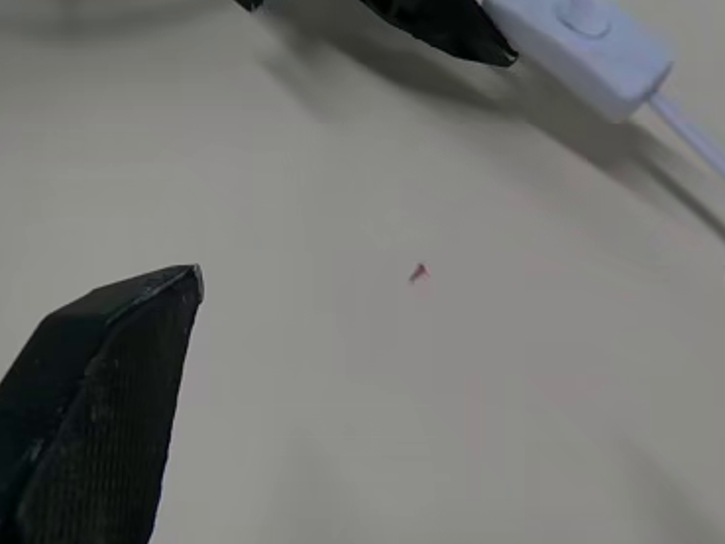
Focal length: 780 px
**Question:** What's the distance to pixel [421, 138] from the camera position (cm)? Reply in plain English.
**Answer:** The camera is 25 centimeters from pixel [421, 138].

**Question:** Which would the camera see as farther away: pixel [346, 134] or pixel [99, 476]? Reply in plain English.
**Answer:** That would be pixel [346, 134].

**Question:** Could you estimate how far pixel [468, 317] is from the camera (cm)? Reply in plain English.
**Answer:** Approximately 22 centimeters.

**Question:** Need depth of pixel [582, 154] from the camera. [cm] Reply in plain English.
**Answer:** Depth: 25 centimeters.

